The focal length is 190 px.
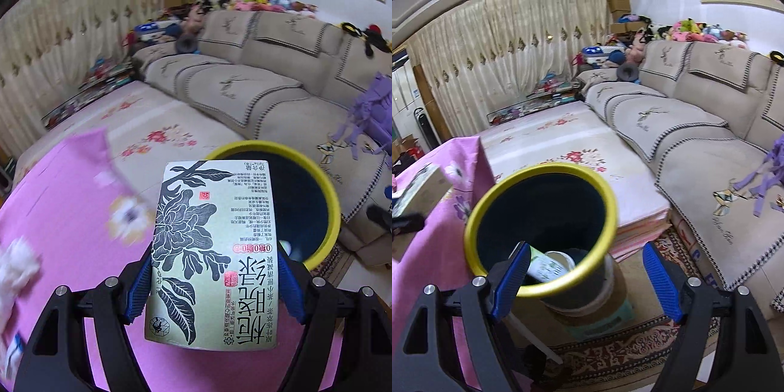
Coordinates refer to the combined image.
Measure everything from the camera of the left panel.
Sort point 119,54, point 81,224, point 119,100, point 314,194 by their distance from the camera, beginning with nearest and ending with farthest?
point 81,224, point 314,194, point 119,100, point 119,54

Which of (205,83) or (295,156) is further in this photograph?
(205,83)

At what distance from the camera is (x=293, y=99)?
80.5 cm

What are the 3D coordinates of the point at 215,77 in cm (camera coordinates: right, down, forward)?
(10.5, -72.6, 96.6)

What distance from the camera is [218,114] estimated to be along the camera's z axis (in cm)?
103.3

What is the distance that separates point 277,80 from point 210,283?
3.949 ft

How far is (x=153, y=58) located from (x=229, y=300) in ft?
6.44

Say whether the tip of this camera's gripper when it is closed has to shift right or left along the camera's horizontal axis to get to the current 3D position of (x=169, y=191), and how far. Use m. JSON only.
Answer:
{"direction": "left", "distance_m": 0.028}

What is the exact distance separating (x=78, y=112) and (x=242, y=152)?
2.14 m

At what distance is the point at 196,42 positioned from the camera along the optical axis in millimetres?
1442

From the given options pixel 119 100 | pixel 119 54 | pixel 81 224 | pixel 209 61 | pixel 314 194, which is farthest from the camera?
pixel 119 54

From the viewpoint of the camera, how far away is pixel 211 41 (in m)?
1.33

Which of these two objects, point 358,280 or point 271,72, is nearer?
point 358,280

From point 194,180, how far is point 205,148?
90.6 cm

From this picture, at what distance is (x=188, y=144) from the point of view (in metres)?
1.02

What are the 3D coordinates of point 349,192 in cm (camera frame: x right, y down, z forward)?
(58.5, -1.5, 53.0)

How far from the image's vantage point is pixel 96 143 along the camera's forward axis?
0.30m

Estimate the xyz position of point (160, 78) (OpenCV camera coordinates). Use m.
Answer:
(-0.324, -1.006, 1.351)

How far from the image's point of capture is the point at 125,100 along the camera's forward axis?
5.050 ft

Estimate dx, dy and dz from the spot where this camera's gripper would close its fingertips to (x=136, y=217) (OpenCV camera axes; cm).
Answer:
(-7.7, -1.3, 6.7)

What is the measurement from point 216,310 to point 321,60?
1.38m

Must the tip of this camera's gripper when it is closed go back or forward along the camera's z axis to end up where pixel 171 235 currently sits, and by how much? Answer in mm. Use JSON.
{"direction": "back", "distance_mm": 27}

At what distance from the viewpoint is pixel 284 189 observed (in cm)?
32.3

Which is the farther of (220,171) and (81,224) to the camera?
(81,224)

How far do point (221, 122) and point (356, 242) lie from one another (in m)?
1.04

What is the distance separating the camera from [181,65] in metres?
1.19

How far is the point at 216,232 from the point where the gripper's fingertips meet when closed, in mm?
34
